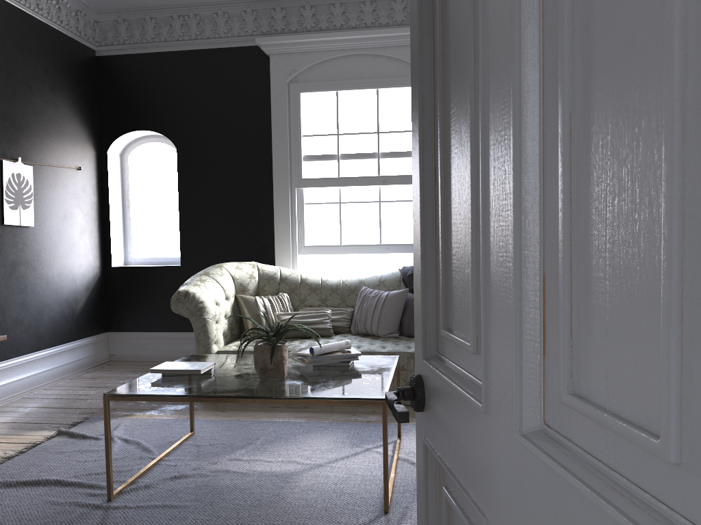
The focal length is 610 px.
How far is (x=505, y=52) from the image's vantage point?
0.78 m

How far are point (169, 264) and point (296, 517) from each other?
4.85 metres

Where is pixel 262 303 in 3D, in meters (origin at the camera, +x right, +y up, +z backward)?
(-0.82, -0.27, -5.66)

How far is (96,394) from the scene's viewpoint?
539cm

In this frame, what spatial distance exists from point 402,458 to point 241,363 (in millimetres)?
1150

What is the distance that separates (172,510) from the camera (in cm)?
299

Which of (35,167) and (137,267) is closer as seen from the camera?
(35,167)

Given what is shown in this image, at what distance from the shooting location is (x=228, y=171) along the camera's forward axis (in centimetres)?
671

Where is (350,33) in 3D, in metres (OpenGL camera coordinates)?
(0.00, 2.46, -6.19)

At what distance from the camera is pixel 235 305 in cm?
569

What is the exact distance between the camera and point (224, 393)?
3.05 meters

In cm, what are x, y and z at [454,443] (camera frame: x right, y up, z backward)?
(18, -29, -105)

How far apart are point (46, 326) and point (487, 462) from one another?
5956mm

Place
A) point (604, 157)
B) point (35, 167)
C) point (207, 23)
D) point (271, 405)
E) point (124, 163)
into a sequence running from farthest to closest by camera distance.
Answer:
point (124, 163)
point (207, 23)
point (35, 167)
point (271, 405)
point (604, 157)

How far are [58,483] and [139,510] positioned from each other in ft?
2.15

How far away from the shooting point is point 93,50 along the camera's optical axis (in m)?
6.80

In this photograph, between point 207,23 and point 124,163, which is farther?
point 124,163

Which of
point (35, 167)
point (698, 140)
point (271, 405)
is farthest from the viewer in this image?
point (35, 167)

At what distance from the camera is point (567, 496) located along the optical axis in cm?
64

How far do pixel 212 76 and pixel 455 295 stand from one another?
624 centimetres

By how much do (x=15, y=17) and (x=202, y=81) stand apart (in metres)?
1.84

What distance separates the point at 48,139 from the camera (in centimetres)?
599

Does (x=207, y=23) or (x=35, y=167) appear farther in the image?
(x=207, y=23)
